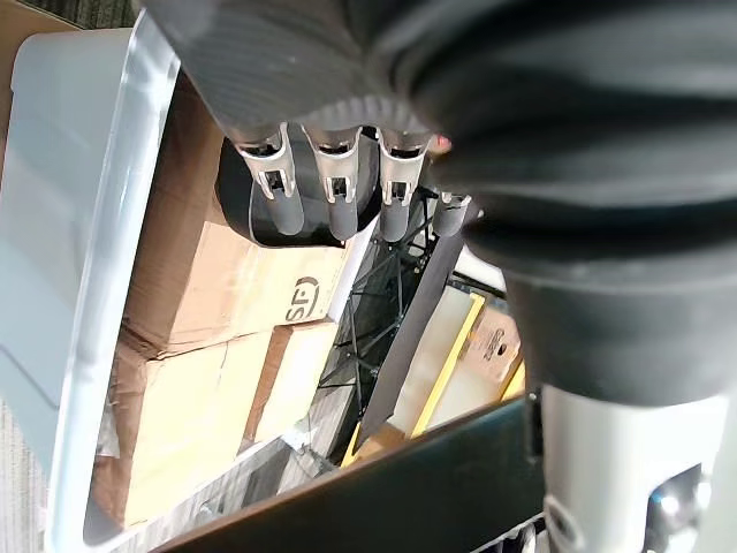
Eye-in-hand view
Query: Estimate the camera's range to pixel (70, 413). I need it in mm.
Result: It's roughly 297 mm from the lens.
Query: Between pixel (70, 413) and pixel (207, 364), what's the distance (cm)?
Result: Best guess: 13.1 cm.
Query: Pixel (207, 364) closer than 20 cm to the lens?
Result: no
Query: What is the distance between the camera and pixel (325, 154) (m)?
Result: Somewhere near 0.139 m.
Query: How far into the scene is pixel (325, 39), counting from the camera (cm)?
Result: About 6.3 cm.
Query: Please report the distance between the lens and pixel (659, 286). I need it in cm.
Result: It's roughly 4.3 cm from the lens.
